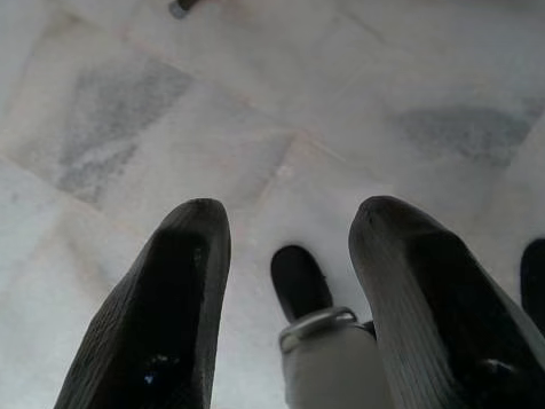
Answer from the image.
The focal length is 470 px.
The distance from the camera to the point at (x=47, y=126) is 719mm.
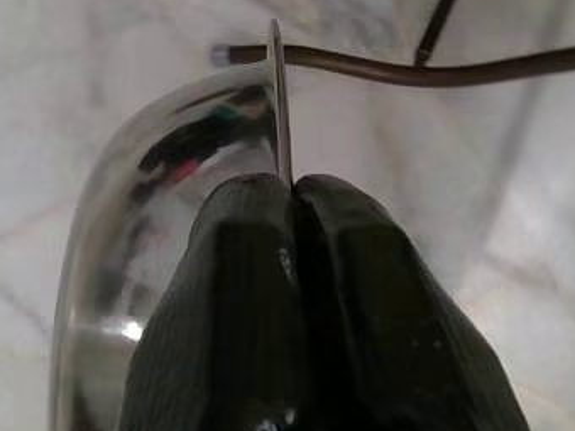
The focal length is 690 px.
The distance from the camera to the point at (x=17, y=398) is 668mm.
